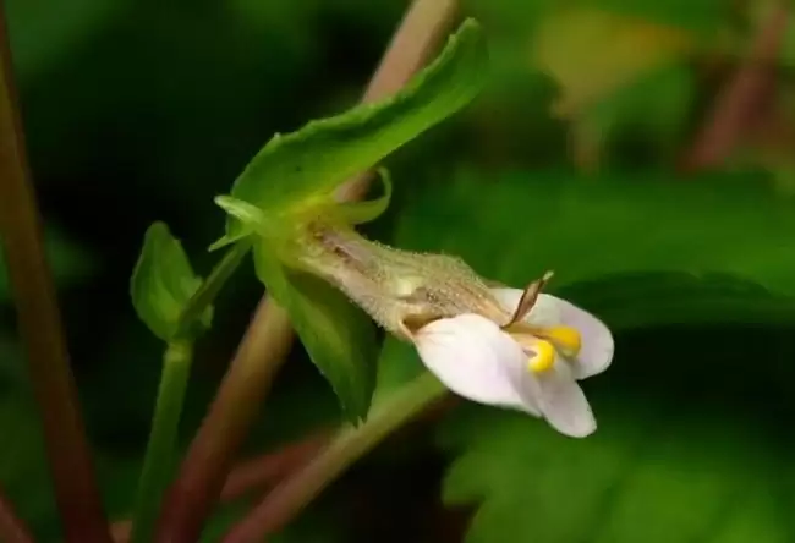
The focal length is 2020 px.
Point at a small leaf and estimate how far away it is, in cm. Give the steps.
Pixel: (361, 132)
Endpoints: (226, 225), (486, 56)
Size in pixels = √((486 - 226)² + (225 - 56)²) = 310 px
Physical size ≈ 1.6 cm
Distance from the camera = focal length × physical size / size in pixels = 2020 × 1.6 / 310 = 10.4 cm
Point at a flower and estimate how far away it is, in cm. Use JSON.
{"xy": [521, 357], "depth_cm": 10.4}
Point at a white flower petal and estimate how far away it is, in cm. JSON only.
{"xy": [473, 360], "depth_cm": 10.3}
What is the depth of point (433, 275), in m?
0.11
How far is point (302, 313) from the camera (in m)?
0.11
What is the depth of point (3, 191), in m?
0.12
